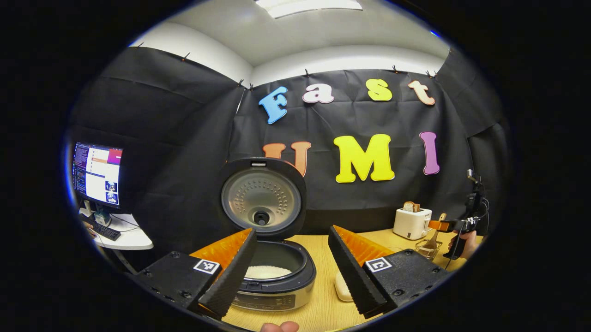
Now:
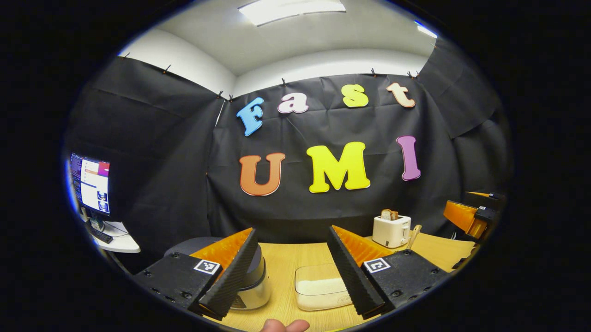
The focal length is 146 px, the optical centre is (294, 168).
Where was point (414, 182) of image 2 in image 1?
[434, 177]
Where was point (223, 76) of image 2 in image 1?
[241, 66]
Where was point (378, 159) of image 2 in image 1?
[402, 152]
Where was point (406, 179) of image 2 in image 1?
[427, 173]
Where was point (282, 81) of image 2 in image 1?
[305, 72]
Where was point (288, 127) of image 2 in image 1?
[313, 117]
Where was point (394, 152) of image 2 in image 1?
[416, 146]
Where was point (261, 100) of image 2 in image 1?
[285, 89]
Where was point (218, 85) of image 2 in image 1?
[237, 74]
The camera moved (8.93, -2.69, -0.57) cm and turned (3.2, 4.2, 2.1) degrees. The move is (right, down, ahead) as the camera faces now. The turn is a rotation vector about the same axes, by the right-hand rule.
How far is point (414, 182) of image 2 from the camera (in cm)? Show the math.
In image 1: (434, 177)
Lens distortion: too large to triangulate
Depth by eye ≈ 61.3 cm
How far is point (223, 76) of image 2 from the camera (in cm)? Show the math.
In image 1: (241, 66)
Lens distortion: too large to triangulate
Depth by eye ≈ 158.0 cm
